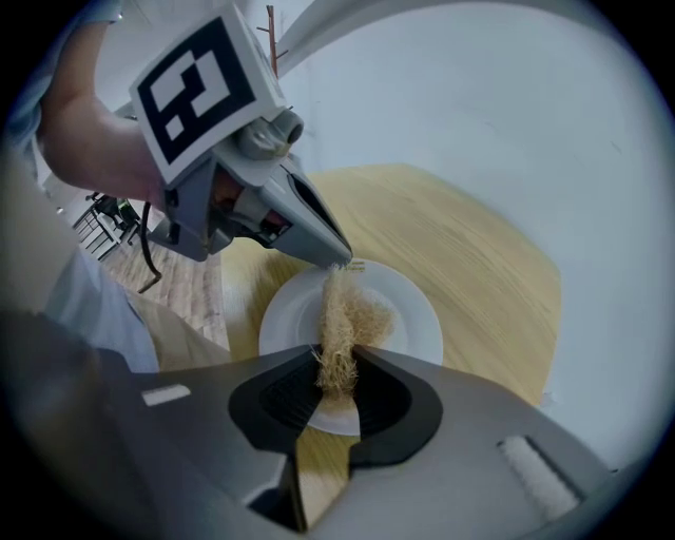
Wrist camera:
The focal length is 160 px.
Is the camera closer to pixel 244,313 than to pixel 462,262? Write 1 for yes and 0 for no.
Answer: 1
What distance is pixel 431,354 from the camera at?
Answer: 114 mm or so.
Depth estimate for pixel 394,239, please.
Answer: Roughly 215 mm.
How far into the scene is pixel 403,216, counting from the camera?
Answer: The depth is 255 mm.
